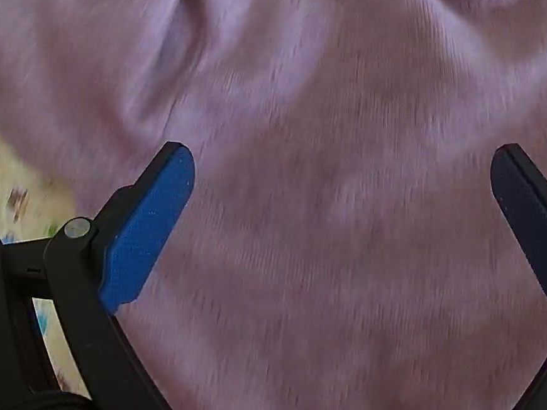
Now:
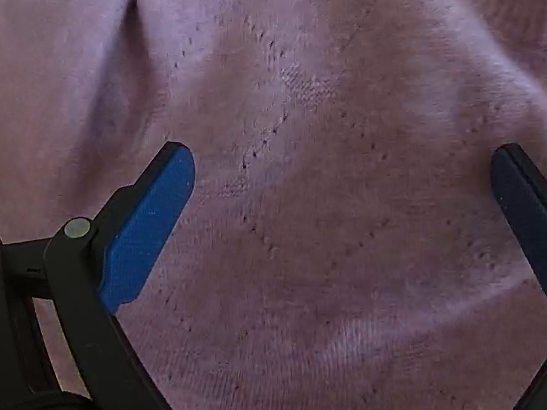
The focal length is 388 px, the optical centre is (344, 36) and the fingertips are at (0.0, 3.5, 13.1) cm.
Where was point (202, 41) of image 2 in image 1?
[242, 0]
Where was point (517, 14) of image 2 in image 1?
out of view
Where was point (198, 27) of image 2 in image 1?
out of view
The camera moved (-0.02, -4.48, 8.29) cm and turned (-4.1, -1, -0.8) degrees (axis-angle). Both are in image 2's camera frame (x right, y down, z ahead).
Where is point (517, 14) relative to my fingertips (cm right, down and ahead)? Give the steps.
Match in image 1: out of view, so can't triangulate
Depth ≈ 13.6 cm
Right of the camera ≈ 6.6 cm
Down from the camera ≈ -0.8 cm
From the fingertips = (right, down, depth) - fingertips = (6.6, -0.8, 13.6) - (0.0, 3.5, 13.1) = (6.6, -4.3, 0.5) cm
Between the fingers? no
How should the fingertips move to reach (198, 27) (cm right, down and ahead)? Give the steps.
Match in image 1: out of view, so can't triangulate
Depth ≈ 14.8 cm
Right of the camera ≈ -5.9 cm
Down from the camera ≈ -0.3 cm
From the fingertips = (right, down, depth) - fingertips = (-5.9, -0.3, 14.8) - (0.0, 3.5, 13.1) = (-5.9, -3.8, 1.7) cm
Between the fingers? no
